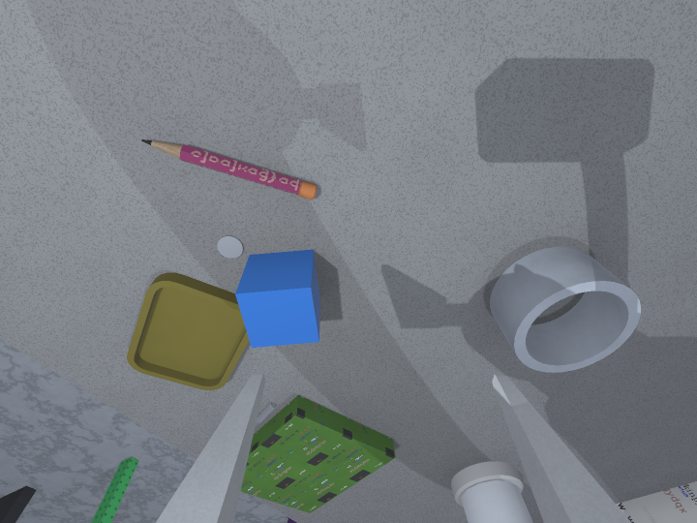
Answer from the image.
Verify: the cube at (x=280, y=298) has smaller depth from the camera than the tray at (x=188, y=332). Reply YES or NO. -> YES
What distance separates the coin at (x=229, y=246) from the camera? Report lengths in cm. A rough figure will do. -> 26
the camera and the pencil at (x=236, y=169) more than 50 centimeters apart? Reply YES or NO. -> NO
depth from camera for the box at (x=312, y=455)
Report lengths in cm. A rough figure will do. -> 38
